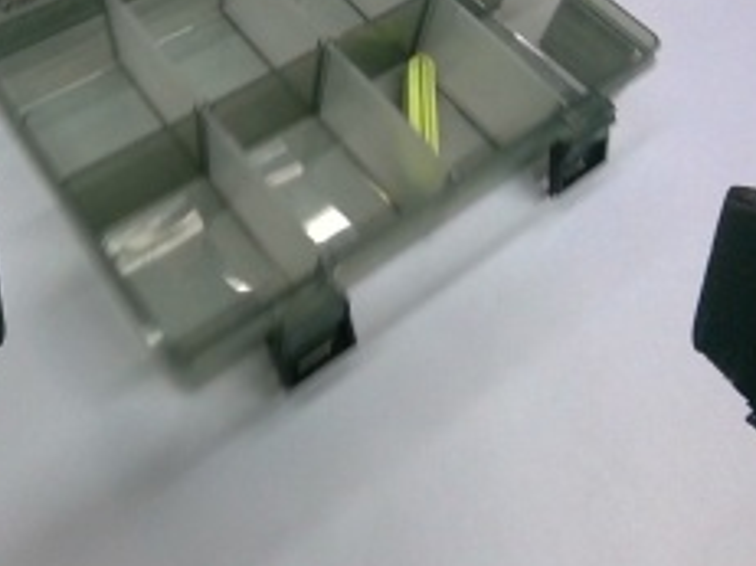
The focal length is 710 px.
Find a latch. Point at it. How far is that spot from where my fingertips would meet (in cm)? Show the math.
Where the fingertips would meet: pixel (342, 230), depth ≈ 11.4 cm
Latch: pixel (315, 338), depth ≈ 20.5 cm
Ahead = object depth - fingertip depth = 20.5 - 11.4 = 9.1 cm
Right of the fingertips ≈ 0.0 cm
Down from the fingertips ≈ 3.7 cm
Distance = √(ahead² + right² + down²) = √(9.1² + 0.0² + 3.7²) = 9.8 cm
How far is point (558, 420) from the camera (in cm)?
21.8
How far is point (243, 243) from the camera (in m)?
0.239
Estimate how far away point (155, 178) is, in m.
0.231
